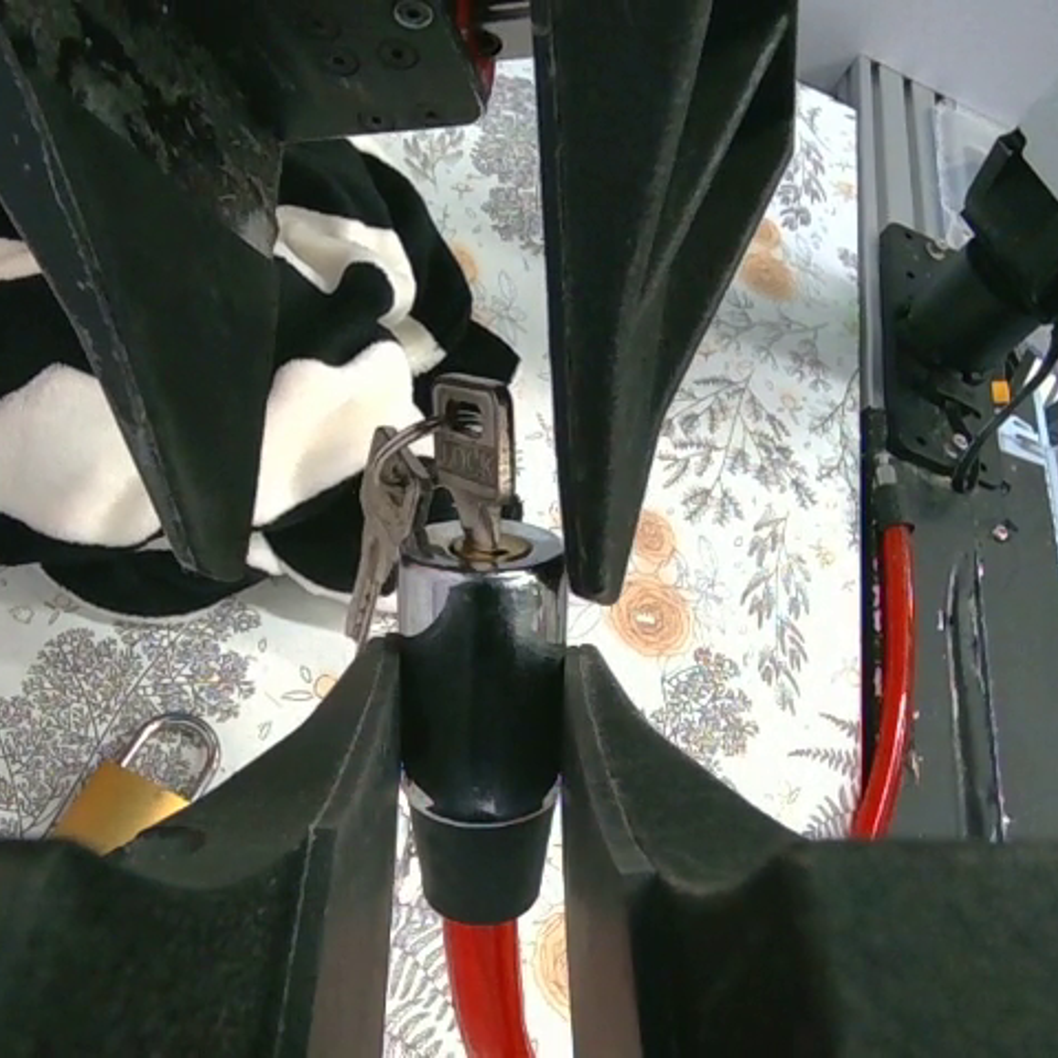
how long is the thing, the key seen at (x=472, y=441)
2.4 centimeters
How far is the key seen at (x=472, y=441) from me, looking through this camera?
12.6 centimeters
